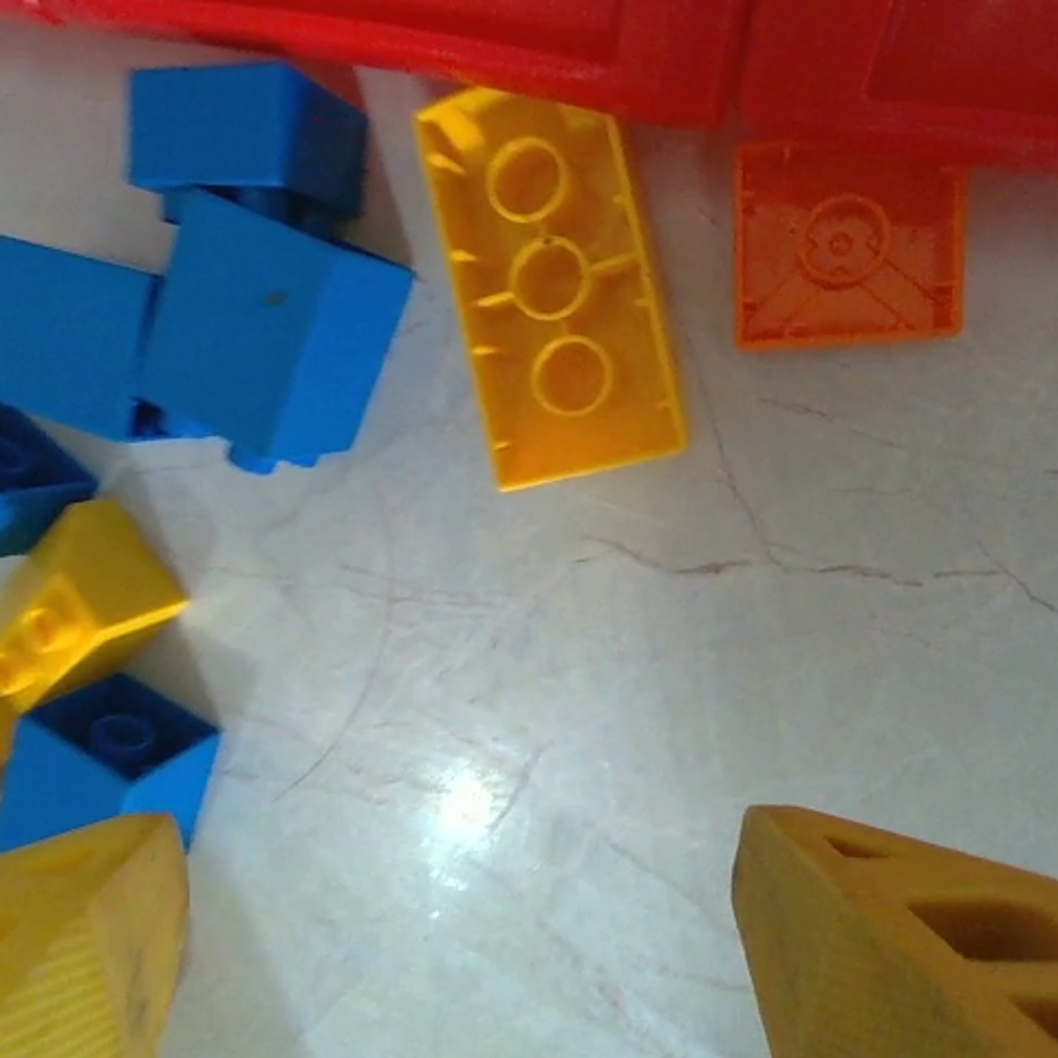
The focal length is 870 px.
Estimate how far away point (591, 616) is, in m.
0.17
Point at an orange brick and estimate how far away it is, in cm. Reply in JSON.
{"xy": [847, 243], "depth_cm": 13.1}
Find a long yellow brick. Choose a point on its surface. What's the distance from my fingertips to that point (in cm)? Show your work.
Where the fingertips would meet: at (457, 858), depth ~ 9.3 cm
Long yellow brick: at (552, 287), depth ~ 14.0 cm
Ahead = object depth - fingertip depth = 14.0 - 9.3 = 4.7 cm
Right of the fingertips ~ 1.6 cm
Down from the fingertips ~ -7.5 cm
Distance = sqrt(ahead**2 + right**2 + down**2) = sqrt(4.7**2 + 1.6**2 + (-7.5)**2) = 9.0 cm
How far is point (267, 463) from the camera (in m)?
0.16
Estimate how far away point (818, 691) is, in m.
0.15
